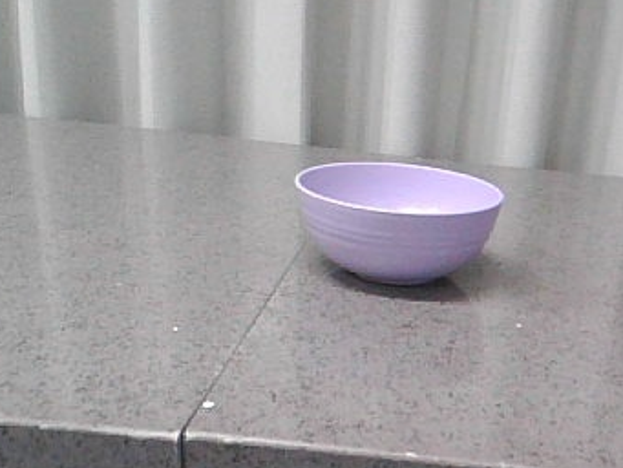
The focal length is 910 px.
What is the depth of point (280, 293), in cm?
55.4
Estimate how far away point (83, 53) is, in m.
0.983
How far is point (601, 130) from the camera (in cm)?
99.8
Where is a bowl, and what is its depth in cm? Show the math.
Pixel: (393, 223)
Opposite edges: (304, 223), (494, 223)
Size in pixels = 494 - 304 = 190 px
True size ~ 11.8 cm
Distance = focal length * true size / size in pixels = 910 * 11.8 / 190 = 56.5 cm
